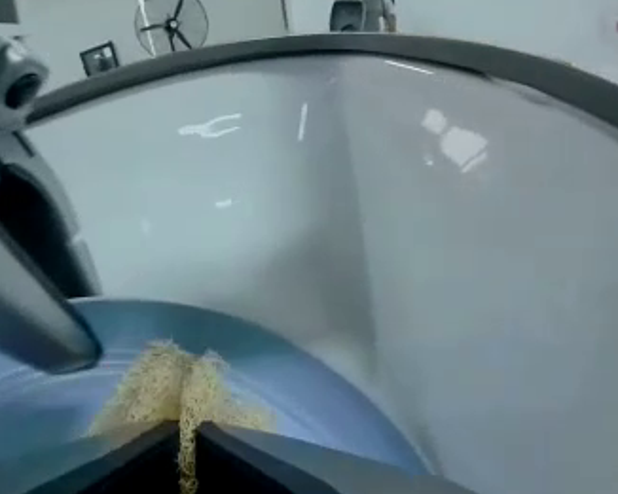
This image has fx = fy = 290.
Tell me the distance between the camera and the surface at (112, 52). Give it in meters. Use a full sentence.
In camera coordinates, the surface at (112, 52) has a depth of 2.15 meters.
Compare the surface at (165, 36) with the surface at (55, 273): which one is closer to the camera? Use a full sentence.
Comparing the surface at (165, 36) and the surface at (55, 273), the smaller distance from the camera belongs to the surface at (55, 273).
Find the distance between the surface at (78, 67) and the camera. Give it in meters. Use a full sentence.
From where the picture was taken, the surface at (78, 67) is about 2.41 meters away.
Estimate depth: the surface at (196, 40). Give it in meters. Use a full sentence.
The surface at (196, 40) appears at a camera distance of 2.48 meters.
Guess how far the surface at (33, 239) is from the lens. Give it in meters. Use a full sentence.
The depth at the surface at (33, 239) is 0.09 meters.
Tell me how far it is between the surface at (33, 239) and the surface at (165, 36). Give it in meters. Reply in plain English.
Straight-line distance, the surface at (33, 239) to the surface at (165, 36): 3.33 meters.
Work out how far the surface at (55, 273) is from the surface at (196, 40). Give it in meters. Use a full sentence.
In the real scene, the surface at (55, 273) and the surface at (196, 40) are separated by 3.33 meters, point to point.
